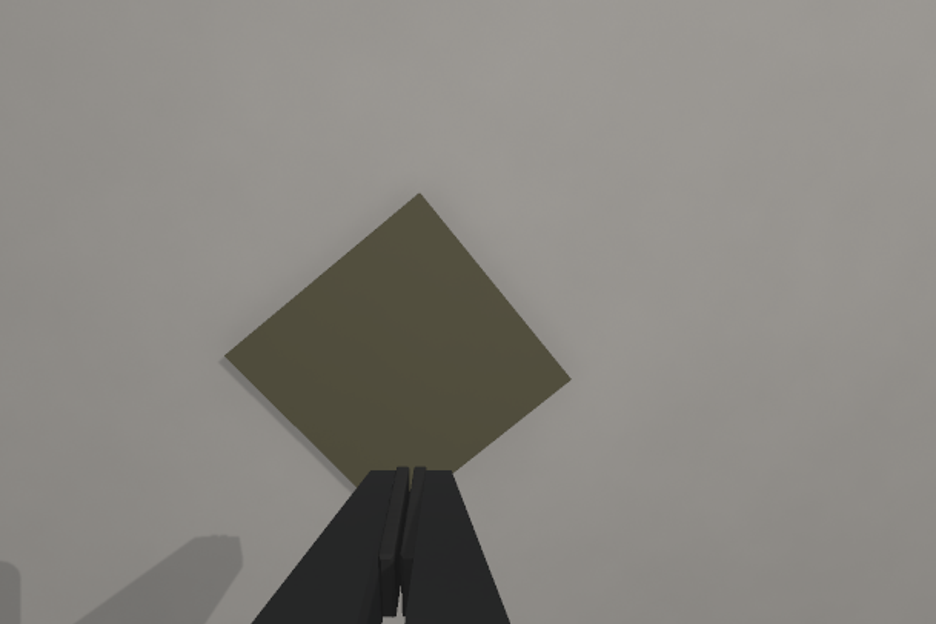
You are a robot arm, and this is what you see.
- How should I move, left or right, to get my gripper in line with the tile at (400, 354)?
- Looks like left.
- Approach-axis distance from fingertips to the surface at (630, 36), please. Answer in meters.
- 0.110 m from the fingertips.
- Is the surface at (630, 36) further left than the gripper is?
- no
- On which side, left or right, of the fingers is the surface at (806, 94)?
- The answer is right.
